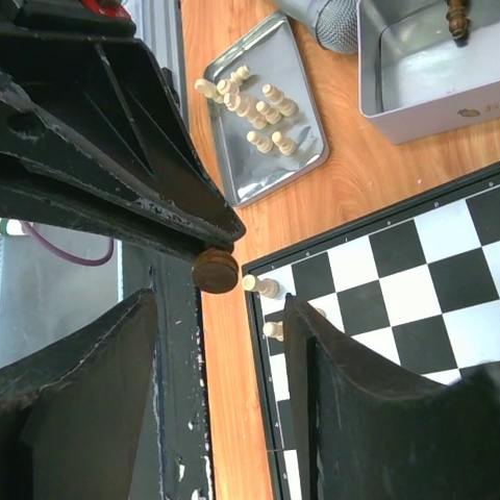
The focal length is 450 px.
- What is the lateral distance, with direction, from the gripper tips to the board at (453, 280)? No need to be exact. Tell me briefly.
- Roughly 149 millimeters to the right for the board at (453, 280).
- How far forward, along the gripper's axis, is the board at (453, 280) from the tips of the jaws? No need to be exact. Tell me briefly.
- 90 millimeters forward.
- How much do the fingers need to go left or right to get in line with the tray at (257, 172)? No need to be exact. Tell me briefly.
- About 27 millimeters to the right, I think.
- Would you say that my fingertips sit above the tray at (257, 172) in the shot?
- No.
